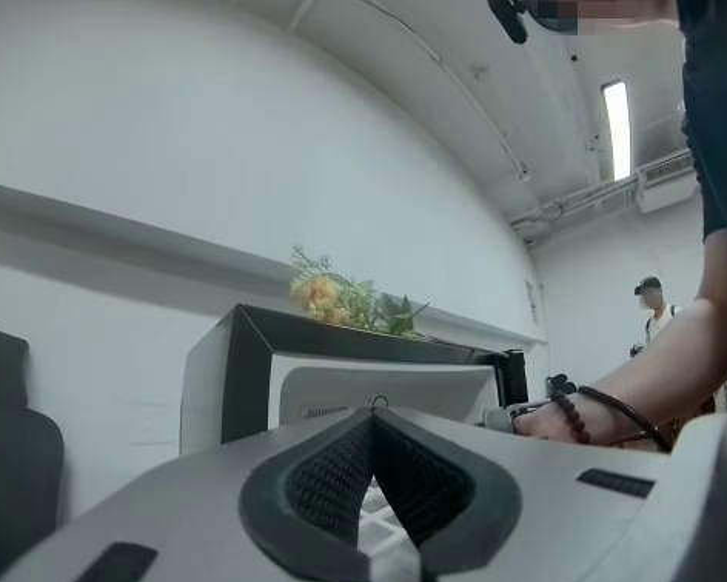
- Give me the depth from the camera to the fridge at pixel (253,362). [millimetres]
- Approximately 101 millimetres.
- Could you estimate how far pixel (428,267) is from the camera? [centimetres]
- Approximately 112.7 centimetres.
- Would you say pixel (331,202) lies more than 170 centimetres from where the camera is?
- Nope.
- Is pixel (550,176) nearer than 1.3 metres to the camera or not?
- Nope.
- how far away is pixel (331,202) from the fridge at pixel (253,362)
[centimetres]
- Approximately 83.7 centimetres.
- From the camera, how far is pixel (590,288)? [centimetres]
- Approximately 220.7 centimetres.
